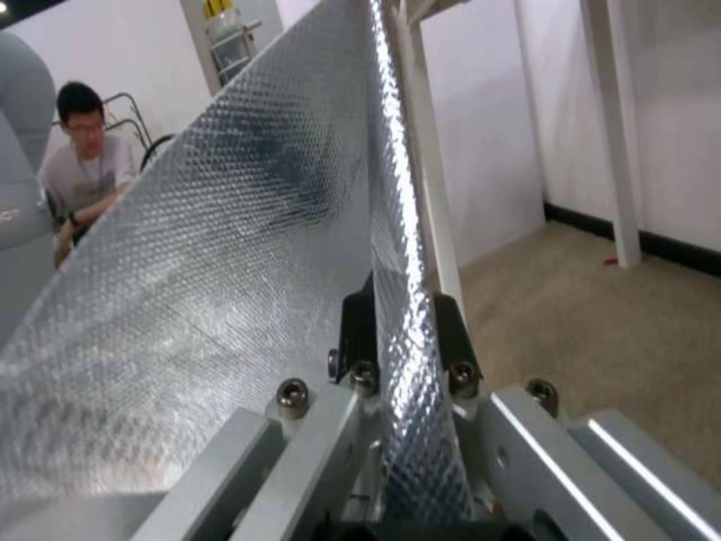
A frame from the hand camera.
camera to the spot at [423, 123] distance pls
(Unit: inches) About 34.4in
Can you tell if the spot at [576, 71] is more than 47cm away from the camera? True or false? True
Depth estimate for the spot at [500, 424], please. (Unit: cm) About 8.4cm
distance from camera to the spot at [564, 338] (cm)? About 90.6cm
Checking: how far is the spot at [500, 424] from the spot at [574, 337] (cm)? About 95.7cm
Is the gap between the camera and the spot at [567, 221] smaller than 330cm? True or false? True
